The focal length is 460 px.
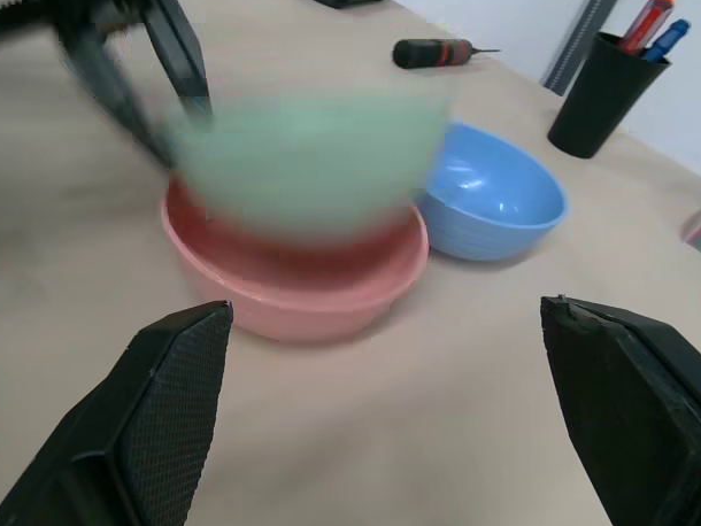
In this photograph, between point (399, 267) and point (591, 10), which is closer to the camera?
point (399, 267)

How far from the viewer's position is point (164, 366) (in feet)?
0.221

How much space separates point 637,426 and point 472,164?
34.0 centimetres

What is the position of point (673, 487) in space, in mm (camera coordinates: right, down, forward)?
(42, 29, 59)

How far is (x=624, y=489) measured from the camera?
69 mm

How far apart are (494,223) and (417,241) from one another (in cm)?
5.2

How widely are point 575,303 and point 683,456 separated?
0.039 metres

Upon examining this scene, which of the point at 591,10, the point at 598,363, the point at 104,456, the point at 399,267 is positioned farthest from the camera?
the point at 591,10

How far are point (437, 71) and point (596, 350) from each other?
598 mm

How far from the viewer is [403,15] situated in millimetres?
770

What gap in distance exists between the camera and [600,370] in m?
0.075

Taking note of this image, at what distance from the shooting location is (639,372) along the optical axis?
0.214 feet

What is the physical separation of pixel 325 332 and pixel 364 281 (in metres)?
0.054

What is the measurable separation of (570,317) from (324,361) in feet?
0.543

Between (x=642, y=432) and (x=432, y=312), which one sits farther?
(x=432, y=312)

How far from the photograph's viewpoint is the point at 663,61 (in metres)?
0.459

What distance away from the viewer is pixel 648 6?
42.6 centimetres

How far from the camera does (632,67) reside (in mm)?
447

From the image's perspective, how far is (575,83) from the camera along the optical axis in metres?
0.503

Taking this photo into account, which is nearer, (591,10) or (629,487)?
(629,487)

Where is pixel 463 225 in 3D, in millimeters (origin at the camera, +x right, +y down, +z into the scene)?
(70, -23, 280)

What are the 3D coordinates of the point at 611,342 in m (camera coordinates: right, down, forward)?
(0.042, 0.013, 0.072)

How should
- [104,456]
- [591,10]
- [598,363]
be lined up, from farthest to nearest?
[591,10] → [598,363] → [104,456]
